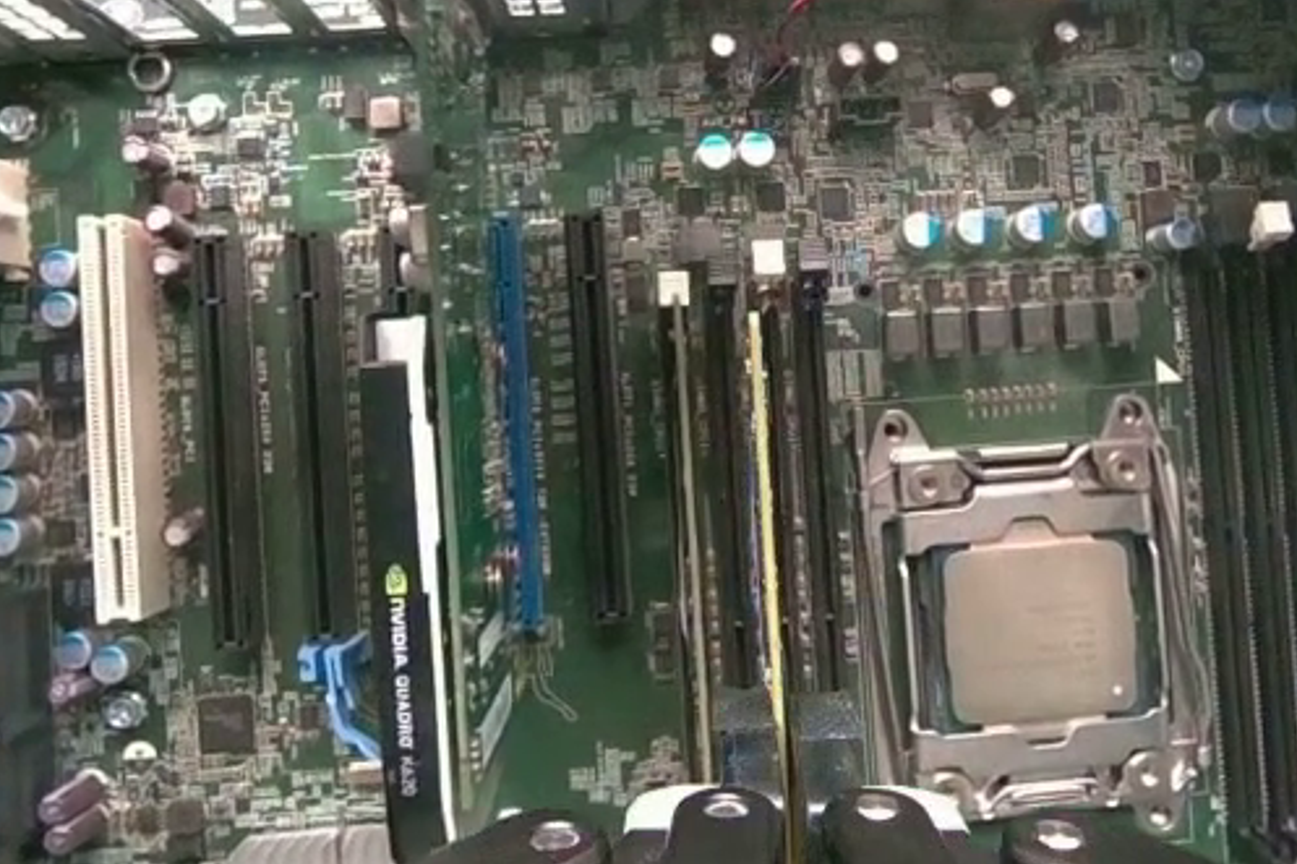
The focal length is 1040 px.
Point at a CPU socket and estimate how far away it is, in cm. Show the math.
Location: (1037, 672)
Opposite edges: (865, 627), (1191, 608)
Size in the image = √((1191 - 865)² + (627 - 608)²) = 327 px
Real size ≈ 7.6 cm
Distance = focal length · real size / size in the image = 1040 · 7.6 / 327 = 24.2 cm
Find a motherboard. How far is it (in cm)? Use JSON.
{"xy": [572, 424], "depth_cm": 23.5}
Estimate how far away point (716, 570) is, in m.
0.23
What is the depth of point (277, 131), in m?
0.23
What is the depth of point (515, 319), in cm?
22.9
